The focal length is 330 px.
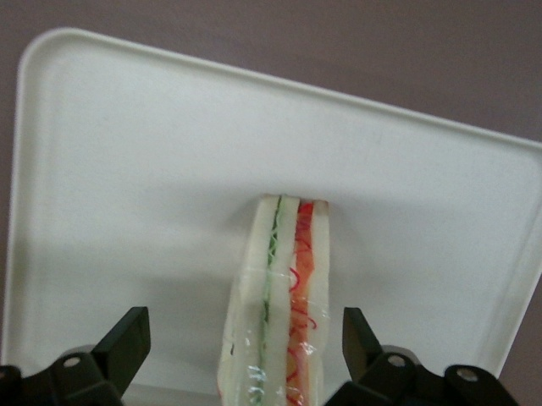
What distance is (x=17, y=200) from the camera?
219 mm

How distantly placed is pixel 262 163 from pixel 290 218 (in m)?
0.047

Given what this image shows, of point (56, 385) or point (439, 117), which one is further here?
point (439, 117)

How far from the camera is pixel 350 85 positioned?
22.0 centimetres

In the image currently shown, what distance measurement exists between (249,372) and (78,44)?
0.217 meters

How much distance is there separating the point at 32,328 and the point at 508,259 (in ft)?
1.194

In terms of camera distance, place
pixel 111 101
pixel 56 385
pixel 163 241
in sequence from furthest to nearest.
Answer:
pixel 163 241 → pixel 111 101 → pixel 56 385

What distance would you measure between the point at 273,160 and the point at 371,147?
0.224 feet

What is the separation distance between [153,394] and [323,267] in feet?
0.608

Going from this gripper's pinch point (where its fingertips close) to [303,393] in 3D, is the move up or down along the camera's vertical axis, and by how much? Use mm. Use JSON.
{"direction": "down", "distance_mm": 36}

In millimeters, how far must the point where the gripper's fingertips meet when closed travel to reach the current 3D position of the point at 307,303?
31

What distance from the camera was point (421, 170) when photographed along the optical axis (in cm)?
23.3

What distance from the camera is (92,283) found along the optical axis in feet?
0.780

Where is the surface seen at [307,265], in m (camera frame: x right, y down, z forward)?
(0.019, 0.032, 0.180)

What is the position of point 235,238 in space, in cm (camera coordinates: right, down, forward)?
(-2.8, 2.2, 23.6)

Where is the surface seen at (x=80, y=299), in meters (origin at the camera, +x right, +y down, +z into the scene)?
(-0.142, 0.068, 0.240)

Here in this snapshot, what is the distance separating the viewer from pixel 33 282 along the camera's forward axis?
234 millimetres

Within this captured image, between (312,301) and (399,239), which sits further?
(399,239)

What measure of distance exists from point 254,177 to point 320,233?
0.062 metres

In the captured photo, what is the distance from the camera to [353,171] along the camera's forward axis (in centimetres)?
23.1

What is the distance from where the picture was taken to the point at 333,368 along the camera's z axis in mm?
262

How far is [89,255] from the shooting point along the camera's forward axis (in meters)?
0.233

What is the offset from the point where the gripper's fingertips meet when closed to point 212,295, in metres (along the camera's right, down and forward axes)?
(-0.033, 0.013, 0.081)

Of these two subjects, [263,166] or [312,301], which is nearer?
[312,301]

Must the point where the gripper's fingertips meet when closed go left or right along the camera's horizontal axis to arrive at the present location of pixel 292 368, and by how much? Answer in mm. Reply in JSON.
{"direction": "right", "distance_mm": 21}

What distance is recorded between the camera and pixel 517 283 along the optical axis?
0.845 ft

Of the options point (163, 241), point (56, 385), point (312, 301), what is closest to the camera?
point (56, 385)
